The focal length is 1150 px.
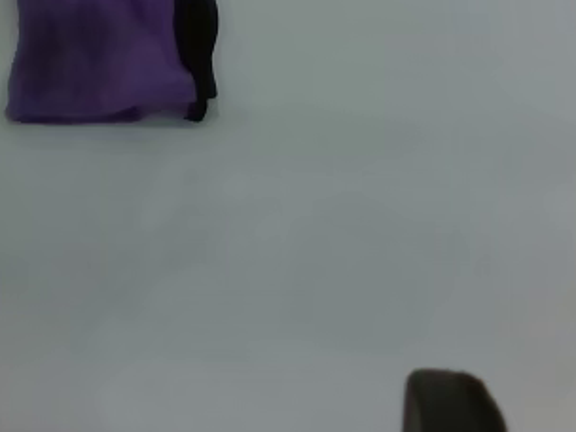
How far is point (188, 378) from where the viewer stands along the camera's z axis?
19.72 inches

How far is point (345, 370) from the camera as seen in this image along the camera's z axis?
0.507 m

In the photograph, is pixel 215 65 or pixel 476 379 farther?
pixel 215 65

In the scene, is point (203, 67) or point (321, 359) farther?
point (203, 67)

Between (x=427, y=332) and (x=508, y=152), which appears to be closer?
(x=427, y=332)

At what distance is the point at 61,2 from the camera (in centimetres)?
58.1

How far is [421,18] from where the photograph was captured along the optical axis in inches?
23.62

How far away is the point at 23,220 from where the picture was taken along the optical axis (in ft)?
1.742

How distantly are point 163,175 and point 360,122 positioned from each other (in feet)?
0.330

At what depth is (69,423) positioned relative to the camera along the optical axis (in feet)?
1.600

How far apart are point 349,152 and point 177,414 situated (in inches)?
6.01

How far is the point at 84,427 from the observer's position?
1.599 feet

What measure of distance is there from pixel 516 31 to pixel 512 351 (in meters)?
0.175

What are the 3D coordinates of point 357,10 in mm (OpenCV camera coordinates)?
(36, -107, 601)

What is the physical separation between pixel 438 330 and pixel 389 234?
0.050 m

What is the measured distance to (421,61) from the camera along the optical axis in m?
0.587

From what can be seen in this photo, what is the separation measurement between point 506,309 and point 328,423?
9.6 centimetres

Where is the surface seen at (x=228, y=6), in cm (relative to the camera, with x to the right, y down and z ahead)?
(-3.1, -11.0, 59.7)

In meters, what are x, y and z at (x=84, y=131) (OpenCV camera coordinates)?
(-0.099, -0.041, 0.556)

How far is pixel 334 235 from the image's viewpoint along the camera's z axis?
0.538m

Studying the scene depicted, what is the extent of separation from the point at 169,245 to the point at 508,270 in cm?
15.3
